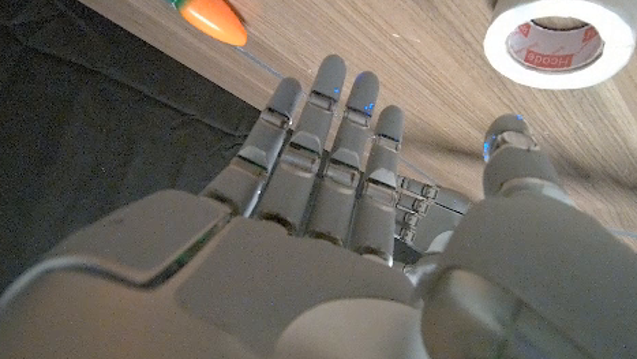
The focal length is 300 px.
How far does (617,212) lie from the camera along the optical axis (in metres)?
0.347

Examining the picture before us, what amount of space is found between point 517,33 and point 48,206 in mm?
736

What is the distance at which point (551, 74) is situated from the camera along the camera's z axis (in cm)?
16.3

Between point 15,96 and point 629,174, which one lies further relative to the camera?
point 15,96

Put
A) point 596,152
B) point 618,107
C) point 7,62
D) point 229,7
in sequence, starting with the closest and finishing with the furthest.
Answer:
point 618,107, point 596,152, point 229,7, point 7,62

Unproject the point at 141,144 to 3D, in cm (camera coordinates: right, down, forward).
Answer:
(-34.3, -6.5, 62.7)

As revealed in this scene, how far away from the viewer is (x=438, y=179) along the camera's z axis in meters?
0.574

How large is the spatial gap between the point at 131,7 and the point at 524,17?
20.66 inches

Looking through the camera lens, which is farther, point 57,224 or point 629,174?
point 57,224

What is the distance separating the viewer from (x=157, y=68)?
2.051ft

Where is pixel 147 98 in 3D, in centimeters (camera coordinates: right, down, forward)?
(-33.1, -14.7, 62.5)

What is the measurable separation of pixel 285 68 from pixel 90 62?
41.0 centimetres

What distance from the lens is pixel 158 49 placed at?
0.623 meters

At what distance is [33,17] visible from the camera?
1.817ft

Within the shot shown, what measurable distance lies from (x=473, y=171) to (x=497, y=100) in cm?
21.0

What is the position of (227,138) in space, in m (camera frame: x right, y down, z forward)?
(-0.197, -0.084, 0.684)

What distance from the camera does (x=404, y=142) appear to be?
1.547 ft

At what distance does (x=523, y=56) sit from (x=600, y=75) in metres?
0.039

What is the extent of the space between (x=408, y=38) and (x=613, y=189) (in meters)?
0.283

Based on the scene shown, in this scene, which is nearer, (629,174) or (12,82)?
(629,174)

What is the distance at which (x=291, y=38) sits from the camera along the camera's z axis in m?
0.330

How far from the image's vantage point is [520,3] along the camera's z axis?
0.443ft

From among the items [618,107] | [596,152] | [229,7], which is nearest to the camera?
[618,107]
